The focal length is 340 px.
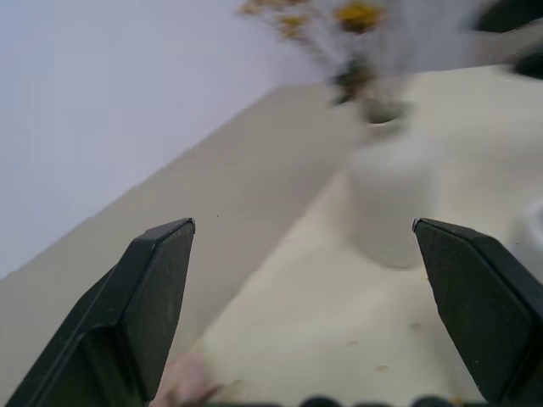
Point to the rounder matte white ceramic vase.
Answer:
(393, 196)

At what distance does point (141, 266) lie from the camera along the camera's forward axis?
69 millimetres

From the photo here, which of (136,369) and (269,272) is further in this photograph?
(269,272)

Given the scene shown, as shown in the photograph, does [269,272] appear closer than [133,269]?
No

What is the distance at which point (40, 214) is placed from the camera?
1.807 feet

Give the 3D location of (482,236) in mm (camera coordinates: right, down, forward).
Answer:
(49, 7, 78)

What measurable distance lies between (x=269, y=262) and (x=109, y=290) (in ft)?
1.106

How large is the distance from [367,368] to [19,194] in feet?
1.854

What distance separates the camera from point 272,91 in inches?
36.54

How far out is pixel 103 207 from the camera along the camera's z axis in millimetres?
628

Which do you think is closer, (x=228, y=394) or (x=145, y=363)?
(x=145, y=363)

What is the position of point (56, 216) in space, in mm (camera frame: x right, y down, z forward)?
(-370, 19, 570)

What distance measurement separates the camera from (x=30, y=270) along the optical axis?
54.7cm

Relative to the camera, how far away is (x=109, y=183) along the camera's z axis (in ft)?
2.074

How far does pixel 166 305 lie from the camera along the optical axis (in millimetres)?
78

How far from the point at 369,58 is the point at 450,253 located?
210 mm

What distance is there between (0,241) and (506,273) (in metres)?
0.652

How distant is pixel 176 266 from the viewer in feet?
0.282
